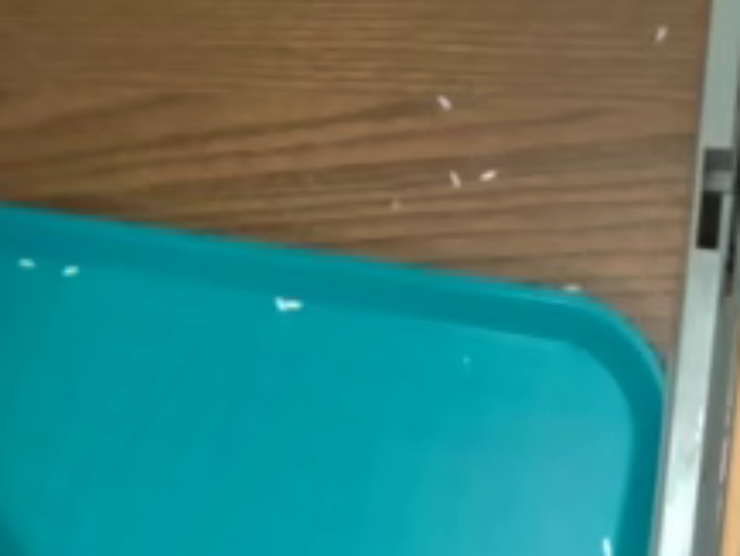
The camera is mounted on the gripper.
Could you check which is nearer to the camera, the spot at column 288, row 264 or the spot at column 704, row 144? spot at column 704, row 144
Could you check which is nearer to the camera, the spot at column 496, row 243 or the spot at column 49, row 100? spot at column 496, row 243
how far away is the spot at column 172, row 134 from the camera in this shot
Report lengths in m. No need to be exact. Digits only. 0.47
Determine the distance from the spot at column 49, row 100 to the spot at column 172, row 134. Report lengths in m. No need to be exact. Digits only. 0.06
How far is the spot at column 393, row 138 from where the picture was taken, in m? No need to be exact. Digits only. 0.44
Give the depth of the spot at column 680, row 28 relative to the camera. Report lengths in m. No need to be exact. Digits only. 0.42
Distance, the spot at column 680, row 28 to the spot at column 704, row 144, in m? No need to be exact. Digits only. 0.14
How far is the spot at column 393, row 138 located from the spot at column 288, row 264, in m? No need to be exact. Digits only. 0.07
